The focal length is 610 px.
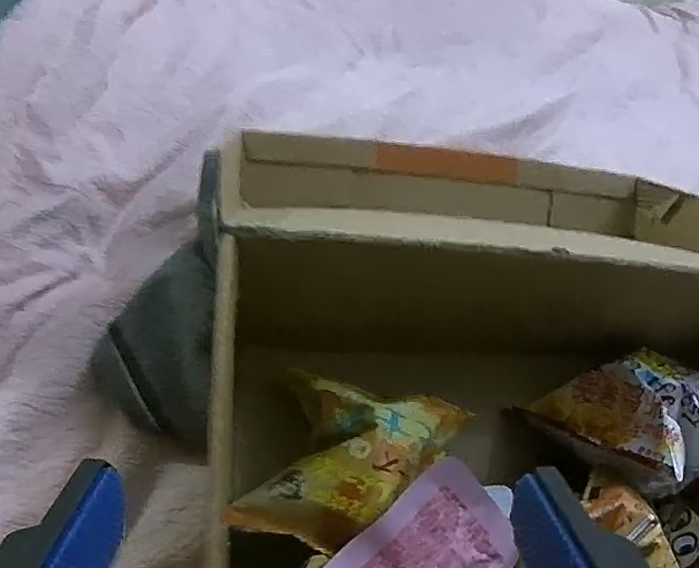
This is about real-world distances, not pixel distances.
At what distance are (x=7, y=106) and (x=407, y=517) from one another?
362 mm

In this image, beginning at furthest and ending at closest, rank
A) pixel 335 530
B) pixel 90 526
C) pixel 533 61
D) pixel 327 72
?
1. pixel 533 61
2. pixel 327 72
3. pixel 335 530
4. pixel 90 526

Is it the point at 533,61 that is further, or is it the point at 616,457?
the point at 533,61

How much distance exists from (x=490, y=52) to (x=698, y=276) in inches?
24.78

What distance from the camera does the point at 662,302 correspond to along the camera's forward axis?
26.1 centimetres

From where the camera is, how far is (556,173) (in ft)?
1.336

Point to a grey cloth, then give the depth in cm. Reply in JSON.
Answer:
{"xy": [164, 351], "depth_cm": 30.5}

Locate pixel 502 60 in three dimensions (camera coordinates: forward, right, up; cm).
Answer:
(77.3, 20.9, 30.3)

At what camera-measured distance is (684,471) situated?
237mm

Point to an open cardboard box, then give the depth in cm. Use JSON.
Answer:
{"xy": [511, 281], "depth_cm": 24.1}

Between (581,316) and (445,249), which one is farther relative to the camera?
(581,316)

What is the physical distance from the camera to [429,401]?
0.832 feet

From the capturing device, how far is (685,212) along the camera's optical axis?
36.0 centimetres

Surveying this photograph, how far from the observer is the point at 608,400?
25.9cm

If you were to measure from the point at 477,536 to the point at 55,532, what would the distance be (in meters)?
0.170

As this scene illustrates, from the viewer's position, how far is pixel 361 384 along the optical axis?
0.967 feet

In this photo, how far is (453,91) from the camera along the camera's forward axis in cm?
67.4

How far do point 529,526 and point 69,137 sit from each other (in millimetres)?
407

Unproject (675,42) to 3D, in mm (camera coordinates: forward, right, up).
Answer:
(974, 618, 459)

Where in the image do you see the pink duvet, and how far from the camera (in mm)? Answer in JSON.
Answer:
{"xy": [313, 53], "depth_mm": 695}
